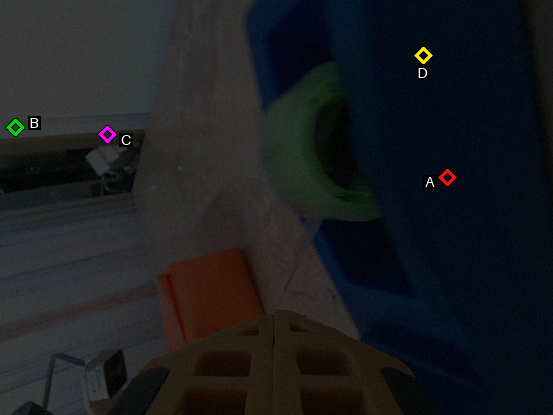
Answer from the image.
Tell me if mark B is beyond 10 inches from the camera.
Yes

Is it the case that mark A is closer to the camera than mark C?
Yes

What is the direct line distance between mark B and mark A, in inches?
Around 26 inches.

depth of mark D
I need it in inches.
It's 3 inches away.

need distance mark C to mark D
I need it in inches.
The distance is about 27 inches.

